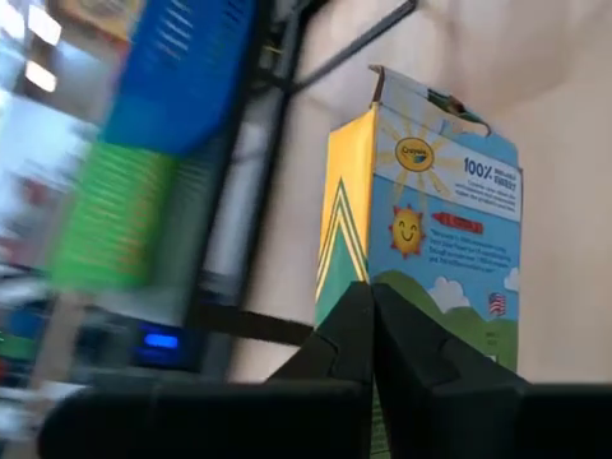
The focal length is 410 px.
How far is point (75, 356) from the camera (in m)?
2.29
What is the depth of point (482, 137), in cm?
13.0
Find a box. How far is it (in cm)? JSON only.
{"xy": [422, 204], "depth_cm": 11.6}
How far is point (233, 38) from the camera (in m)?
0.24
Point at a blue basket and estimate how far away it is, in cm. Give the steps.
Location: (190, 40)
Opposite edges: (130, 54), (235, 89)
Size in pixels = √((235 - 130)² + (89 - 54)²) = 111 px
Actual size ≈ 5.7 cm
Depth = focal length × actual size / size in pixels = 410 × 5.7 / 111 = 21.1 cm
